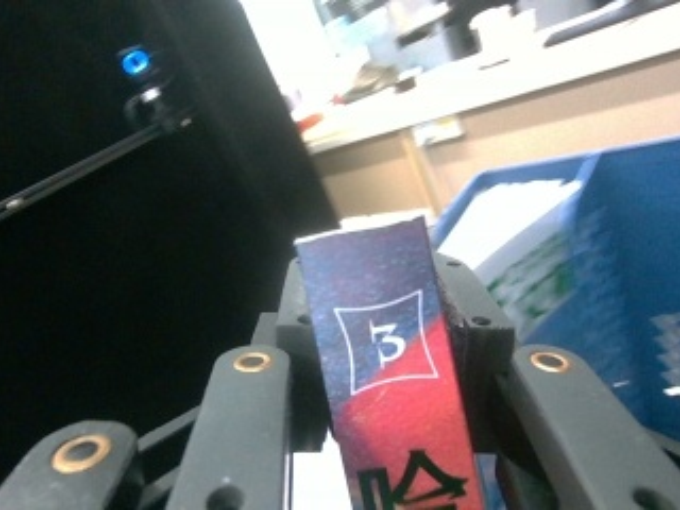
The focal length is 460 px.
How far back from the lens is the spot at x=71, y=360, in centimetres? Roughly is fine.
Roughly 121cm from the viewpoint.
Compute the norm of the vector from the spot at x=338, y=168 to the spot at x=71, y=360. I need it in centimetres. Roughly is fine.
It's about 122cm.
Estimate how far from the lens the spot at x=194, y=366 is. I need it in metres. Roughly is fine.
Roughly 1.49m from the viewpoint.
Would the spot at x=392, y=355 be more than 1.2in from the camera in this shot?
Yes.
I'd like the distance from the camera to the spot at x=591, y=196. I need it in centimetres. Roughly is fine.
Maybe 30cm.
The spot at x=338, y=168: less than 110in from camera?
Yes.
